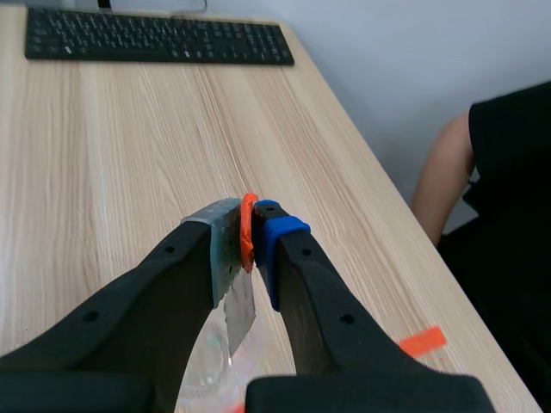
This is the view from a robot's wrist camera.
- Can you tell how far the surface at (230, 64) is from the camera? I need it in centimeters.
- That's 57 centimeters.
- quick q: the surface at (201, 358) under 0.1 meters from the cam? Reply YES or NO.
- NO
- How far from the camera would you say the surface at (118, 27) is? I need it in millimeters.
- It's about 534 millimeters away.
